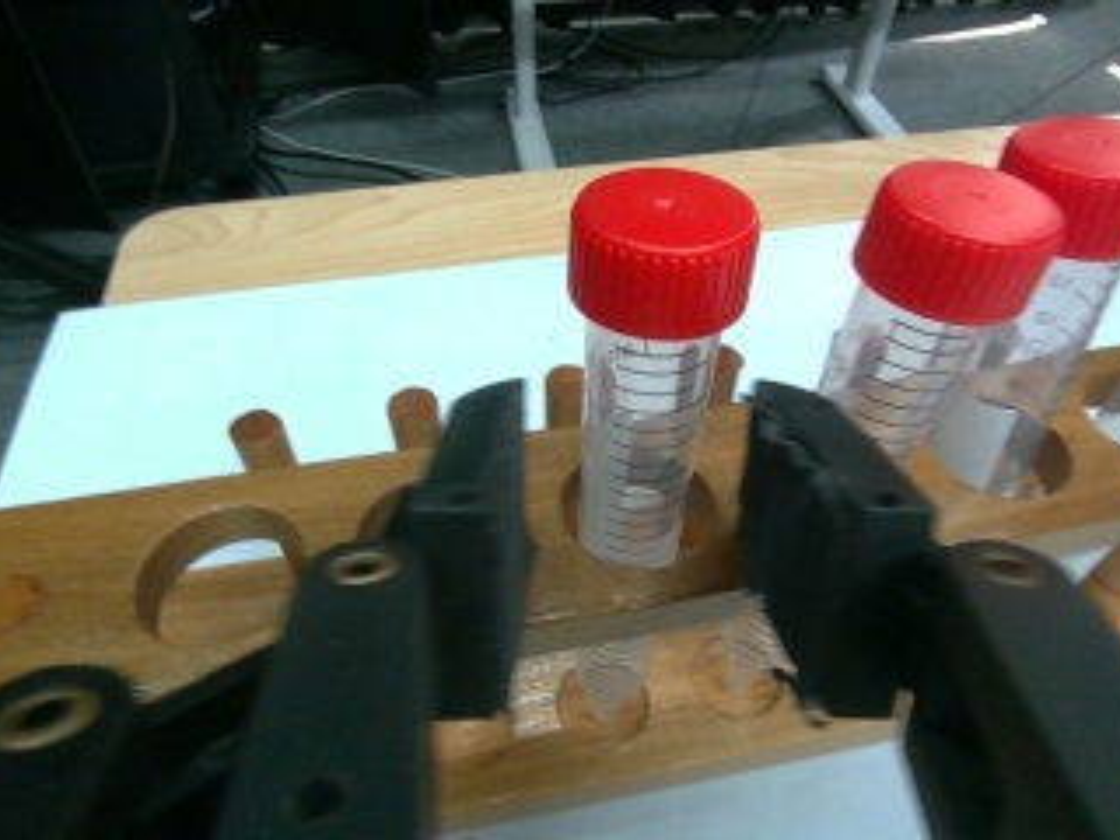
Query: 0.34 inches of clearance, enough for the red cap at (663,253)? True or false?
Result: False.
Query: Looking at this photo, what's the depth of the wooden tube rack?
Result: The distance from the camera to the wooden tube rack is 4.1 inches.
Query: I'd like to know the distance between the red cap at (663,253) and the wooden tube rack at (50,586).
Result: Measured in 3D, the distance from the red cap at (663,253) to the wooden tube rack at (50,586) is 3.7 inches.
Query: Give me the depth of the red cap at (663,253).
Result: From where the picture was taken, the red cap at (663,253) is about 3.0 inches away.
